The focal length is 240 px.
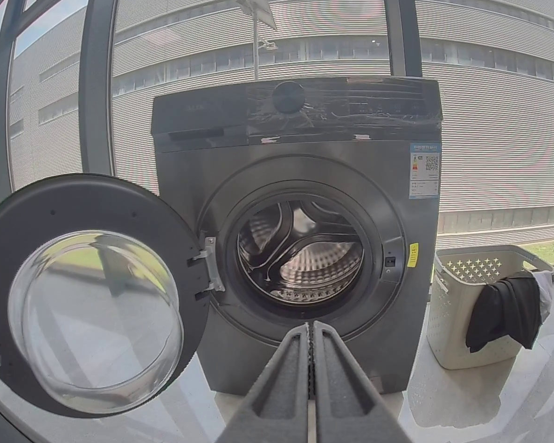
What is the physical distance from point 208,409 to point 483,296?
0.848 m

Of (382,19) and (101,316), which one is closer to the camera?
(101,316)

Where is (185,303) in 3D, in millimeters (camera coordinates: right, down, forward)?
(-185, 166, 474)

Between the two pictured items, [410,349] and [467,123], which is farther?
[467,123]

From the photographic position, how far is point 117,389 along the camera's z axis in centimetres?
37.0

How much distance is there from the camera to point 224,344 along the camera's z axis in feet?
1.963

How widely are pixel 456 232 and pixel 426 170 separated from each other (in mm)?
755

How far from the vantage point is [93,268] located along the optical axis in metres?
0.341

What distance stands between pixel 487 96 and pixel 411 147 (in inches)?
32.39

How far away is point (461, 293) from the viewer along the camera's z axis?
21.30 inches

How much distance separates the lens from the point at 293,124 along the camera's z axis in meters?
0.415

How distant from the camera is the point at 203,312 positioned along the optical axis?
50.7 centimetres

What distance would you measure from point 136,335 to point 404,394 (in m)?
0.727

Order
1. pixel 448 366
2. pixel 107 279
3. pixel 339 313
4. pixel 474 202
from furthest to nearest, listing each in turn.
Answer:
pixel 474 202 → pixel 448 366 → pixel 339 313 → pixel 107 279

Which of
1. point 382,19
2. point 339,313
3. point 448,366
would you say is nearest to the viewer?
point 339,313

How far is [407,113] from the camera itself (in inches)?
14.81

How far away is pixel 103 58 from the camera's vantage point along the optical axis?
0.988 metres

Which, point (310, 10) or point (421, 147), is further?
point (310, 10)

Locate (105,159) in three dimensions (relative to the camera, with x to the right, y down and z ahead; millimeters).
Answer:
(-933, -311, 1144)

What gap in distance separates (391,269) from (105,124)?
4.798ft

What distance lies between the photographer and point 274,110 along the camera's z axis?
1.356 ft

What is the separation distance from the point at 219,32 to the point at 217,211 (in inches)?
36.14

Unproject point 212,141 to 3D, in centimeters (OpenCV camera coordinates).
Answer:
(-12.7, -15.1, 45.1)
